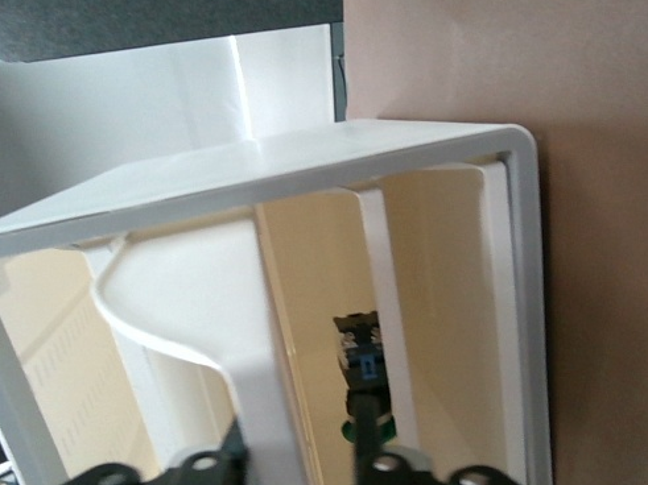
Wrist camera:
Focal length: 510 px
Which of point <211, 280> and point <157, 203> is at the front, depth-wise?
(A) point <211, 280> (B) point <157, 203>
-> (A)
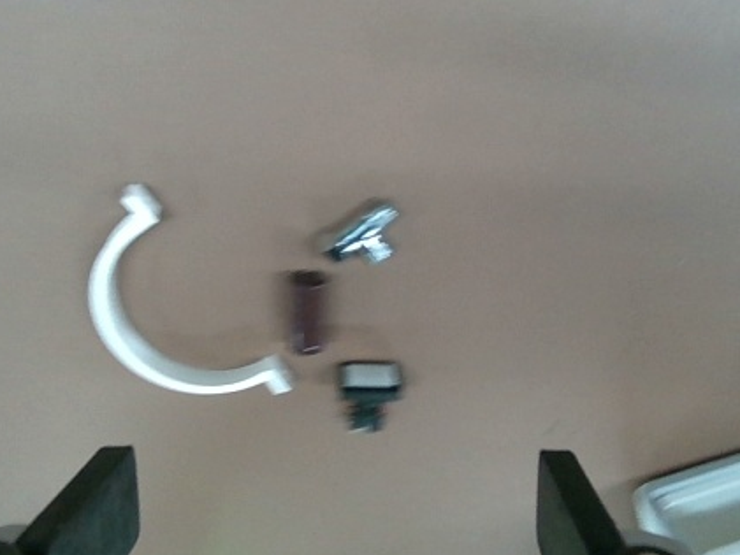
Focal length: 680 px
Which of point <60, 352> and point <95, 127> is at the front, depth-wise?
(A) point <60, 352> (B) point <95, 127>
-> (B)
